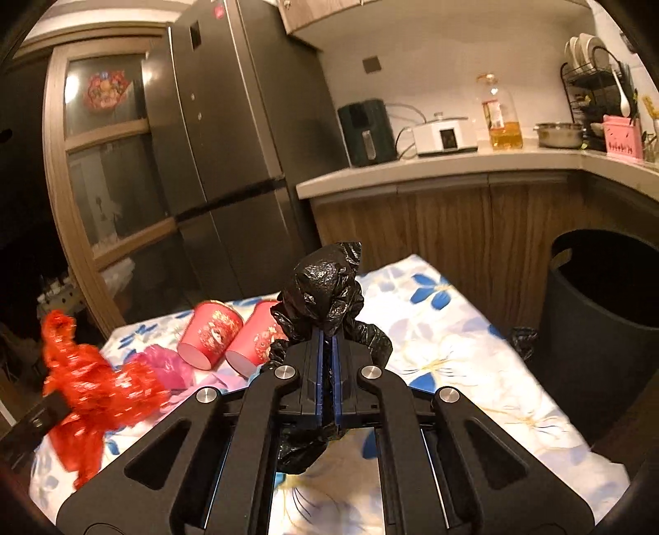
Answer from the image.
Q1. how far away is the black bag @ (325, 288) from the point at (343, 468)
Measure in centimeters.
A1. 14 cm.

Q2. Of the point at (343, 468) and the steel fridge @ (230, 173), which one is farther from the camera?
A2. The steel fridge @ (230, 173).

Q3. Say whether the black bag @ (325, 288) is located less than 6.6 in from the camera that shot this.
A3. Yes.

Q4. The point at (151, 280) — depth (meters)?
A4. 1.09 m.

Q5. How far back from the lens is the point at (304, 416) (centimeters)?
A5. 7 cm.

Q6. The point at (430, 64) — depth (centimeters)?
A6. 88 cm.

